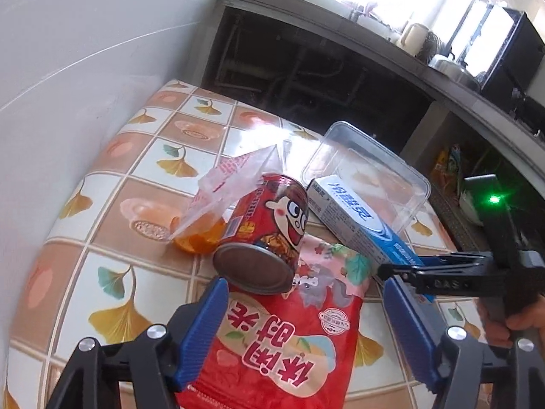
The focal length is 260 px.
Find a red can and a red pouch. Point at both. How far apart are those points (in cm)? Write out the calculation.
Red can: at (256, 254), depth ≈ 17.7 cm
Red pouch: at (273, 381), depth ≈ 16.0 cm
Offset in the image plane ≈ 9.3 cm
Depth offset = 17.7 − 16.0 = 1.7 cm
Straight-line distance = √(offset in the image plane² + depth offset²) = √(9.3² + 1.7²) = 9.5 cm
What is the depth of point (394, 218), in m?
0.343
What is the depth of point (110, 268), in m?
0.160
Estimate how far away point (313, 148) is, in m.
0.466
